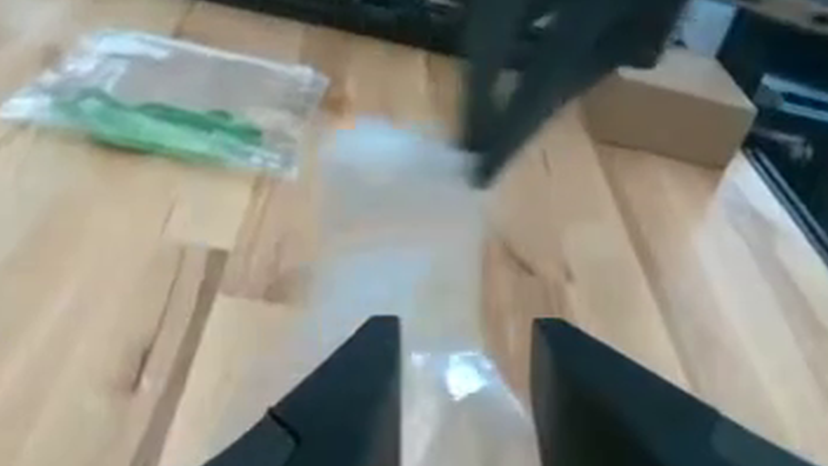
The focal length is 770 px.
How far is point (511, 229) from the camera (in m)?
0.440
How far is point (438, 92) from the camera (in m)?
0.574
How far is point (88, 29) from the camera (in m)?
0.528
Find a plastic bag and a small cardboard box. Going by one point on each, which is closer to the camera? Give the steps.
Plastic bag: pixel (187, 100), depth: about 47.2 cm
Small cardboard box: pixel (671, 109), depth: about 55.4 cm
Depths: 47.2 < 55.4
Closer to the camera: plastic bag
